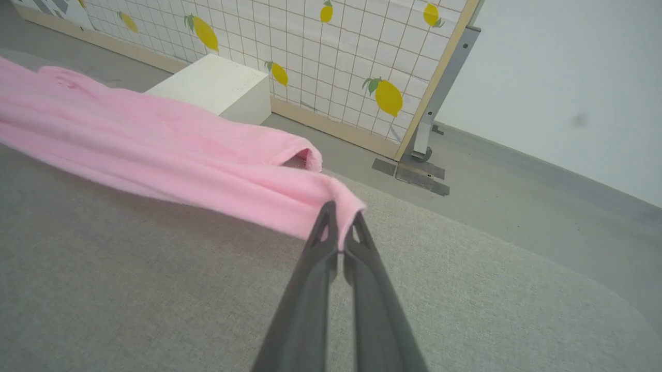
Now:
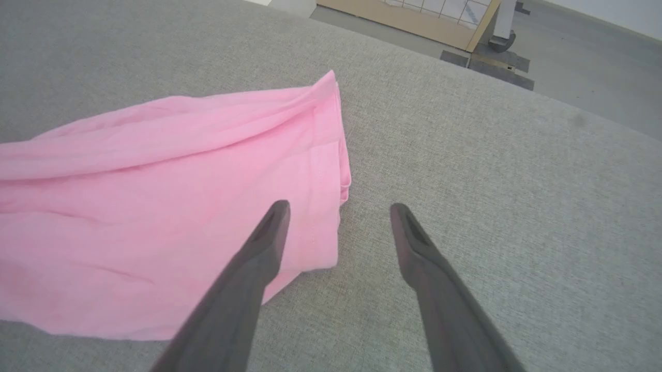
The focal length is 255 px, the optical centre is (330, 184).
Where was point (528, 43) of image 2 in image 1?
[443, 156]
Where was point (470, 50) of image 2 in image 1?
[397, 160]
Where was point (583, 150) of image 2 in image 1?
[457, 265]
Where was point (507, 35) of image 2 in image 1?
[424, 151]
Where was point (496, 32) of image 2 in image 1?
[415, 148]
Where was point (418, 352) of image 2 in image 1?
out of view
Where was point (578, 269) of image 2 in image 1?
out of view
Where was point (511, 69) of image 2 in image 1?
[430, 176]
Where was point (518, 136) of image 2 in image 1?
[404, 252]
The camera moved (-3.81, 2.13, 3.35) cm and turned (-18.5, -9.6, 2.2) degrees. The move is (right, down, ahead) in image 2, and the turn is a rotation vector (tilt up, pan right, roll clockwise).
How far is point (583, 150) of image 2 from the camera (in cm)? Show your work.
Same point in image 1: (457, 265)
Lens distortion: too large to triangulate
Depth by eye ~ 19.0 cm
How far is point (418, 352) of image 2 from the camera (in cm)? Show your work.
Same point in image 1: out of view, so can't triangulate
Depth by eye ~ 14.1 cm
